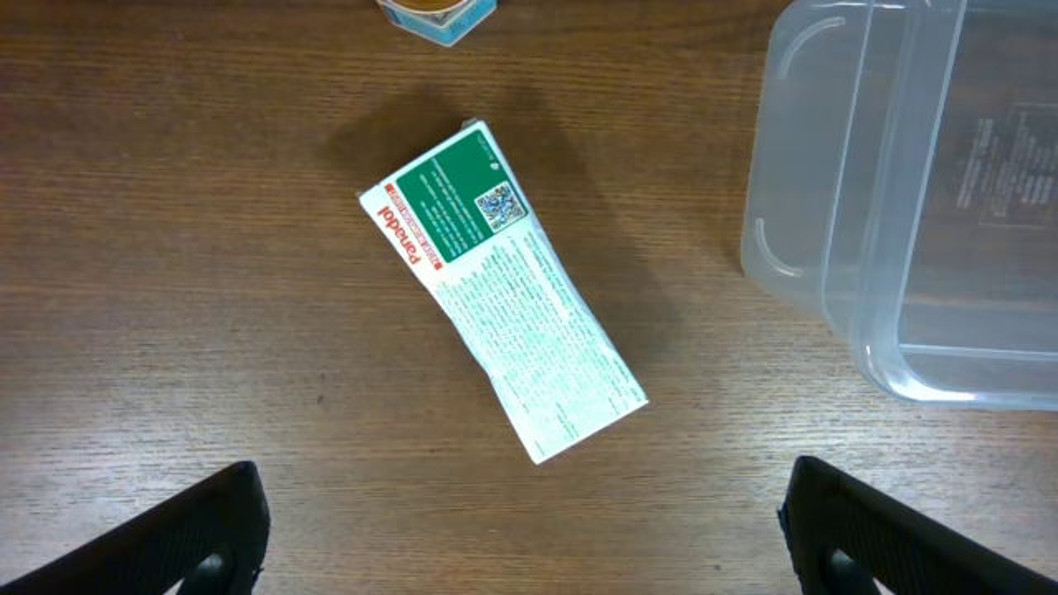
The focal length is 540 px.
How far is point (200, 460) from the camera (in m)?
0.231
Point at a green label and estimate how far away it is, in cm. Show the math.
Location: (460, 192)
Edge pixels: (420, 222), (504, 170)
Size in the image = √((504 - 420)² + (222 - 170)²) = 99 px
True size ≈ 3.4 cm
Distance from the camera = focal length · true size / size in the image = 540 · 3.4 / 99 = 18.5 cm
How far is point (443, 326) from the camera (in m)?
0.224
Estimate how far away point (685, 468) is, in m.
0.246
